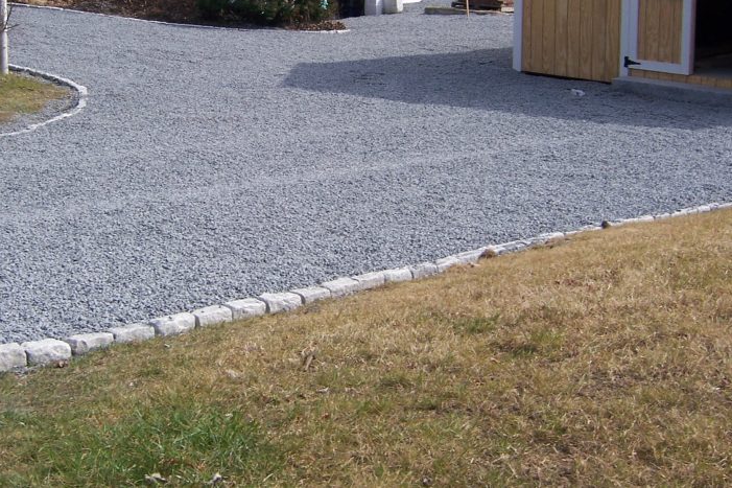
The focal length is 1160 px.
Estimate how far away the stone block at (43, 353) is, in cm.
599.2
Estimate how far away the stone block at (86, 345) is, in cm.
614.5
